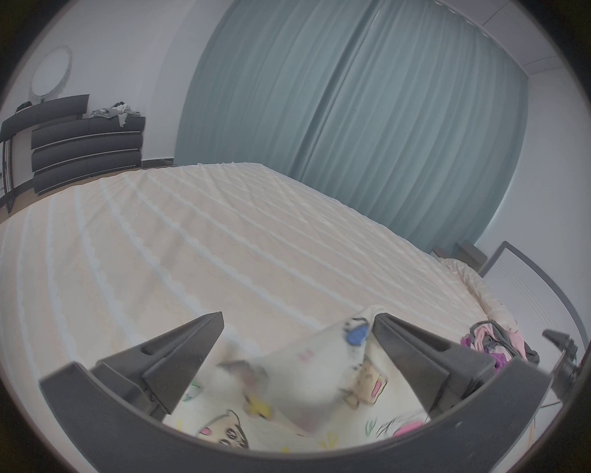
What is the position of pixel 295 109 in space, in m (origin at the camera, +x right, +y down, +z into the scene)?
(0.007, -0.968, 1.026)

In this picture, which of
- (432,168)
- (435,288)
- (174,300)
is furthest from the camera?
(432,168)

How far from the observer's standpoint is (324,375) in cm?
13.9

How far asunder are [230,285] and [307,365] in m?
0.140

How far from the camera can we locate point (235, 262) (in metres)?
0.244

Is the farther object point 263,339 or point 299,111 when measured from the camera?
point 299,111

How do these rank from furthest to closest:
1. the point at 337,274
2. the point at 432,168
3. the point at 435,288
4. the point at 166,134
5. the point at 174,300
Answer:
the point at 166,134
the point at 432,168
the point at 435,288
the point at 337,274
the point at 174,300

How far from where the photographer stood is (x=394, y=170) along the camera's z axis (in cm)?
99.3

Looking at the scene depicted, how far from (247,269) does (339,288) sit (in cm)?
17.2

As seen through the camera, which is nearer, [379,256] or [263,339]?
[263,339]

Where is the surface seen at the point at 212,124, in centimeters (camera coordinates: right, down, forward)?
(-79.9, -108.9, 125.0)

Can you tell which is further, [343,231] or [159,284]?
[343,231]

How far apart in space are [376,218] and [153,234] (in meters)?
1.297

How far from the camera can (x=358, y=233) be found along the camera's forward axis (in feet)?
1.965

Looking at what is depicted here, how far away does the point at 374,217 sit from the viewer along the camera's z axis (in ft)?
3.808

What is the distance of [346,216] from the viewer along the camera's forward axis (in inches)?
28.68

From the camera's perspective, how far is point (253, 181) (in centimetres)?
63.1

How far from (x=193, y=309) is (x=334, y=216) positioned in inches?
23.50

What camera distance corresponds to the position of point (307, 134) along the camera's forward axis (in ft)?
3.553

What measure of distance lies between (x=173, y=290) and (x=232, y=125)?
154.1 centimetres

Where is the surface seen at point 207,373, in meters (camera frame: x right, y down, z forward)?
(-0.081, 0.128, 0.108)

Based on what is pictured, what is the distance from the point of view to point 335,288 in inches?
11.23

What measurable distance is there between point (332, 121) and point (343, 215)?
0.789m
